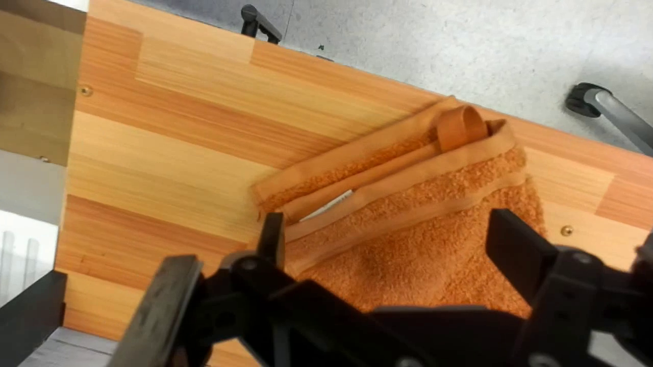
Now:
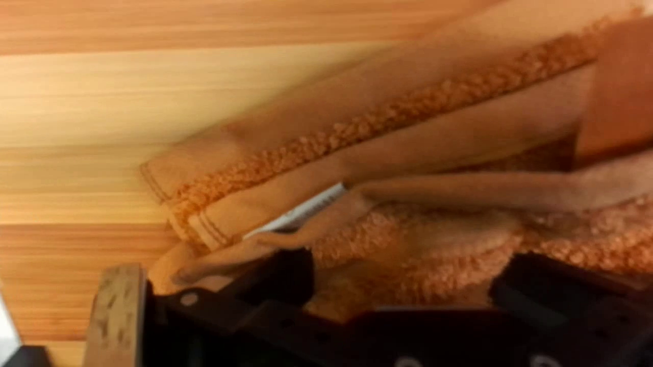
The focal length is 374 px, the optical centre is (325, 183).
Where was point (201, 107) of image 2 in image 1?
[220, 173]
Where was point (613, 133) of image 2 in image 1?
[386, 237]
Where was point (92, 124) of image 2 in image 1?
[164, 163]
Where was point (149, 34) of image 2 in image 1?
[209, 137]
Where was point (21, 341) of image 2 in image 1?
[53, 267]
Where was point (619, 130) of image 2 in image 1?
[388, 237]
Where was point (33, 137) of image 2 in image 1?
[132, 160]
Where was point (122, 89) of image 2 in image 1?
[186, 154]
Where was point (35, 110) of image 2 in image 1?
[140, 149]
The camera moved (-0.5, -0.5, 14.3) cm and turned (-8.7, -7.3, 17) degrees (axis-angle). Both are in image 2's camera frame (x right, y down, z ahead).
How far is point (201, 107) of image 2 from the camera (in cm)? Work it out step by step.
In image 1: (220, 173)
Lens distortion: small
With the camera's turn undone = (220, 173) rotated by (8.7, 7.3, -17) degrees = (262, 141)
Shift in x = 262 - 201 = 61 px
Pixels from centre = 262 - 325 = -63 px
Depth = (focal length · move right - pixels from centre · move ahead) / shift = (374 · (-0.5) - (-63) · 14.3) / 61 = (-187 - (-900.9)) / 61 = 713.9 / 61 = 11.7 cm
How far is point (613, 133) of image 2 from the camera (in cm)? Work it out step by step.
In image 1: (386, 237)
Lens distortion: small
With the camera's turn undone = (386, 237) rotated by (8.7, 7.3, -17) degrees = (440, 154)
Shift in x = 440 - 613 = -173 px
Pixels from centre = 440 - 325 = 115 px
Depth = (focal length · move right - pixels from centre · move ahead) / shift = (374 · (-0.5) - 115 · 14.3) / (-173) = (-187 - 1644.5) / (-173) = -1831.5 / (-173) = 10.6 cm
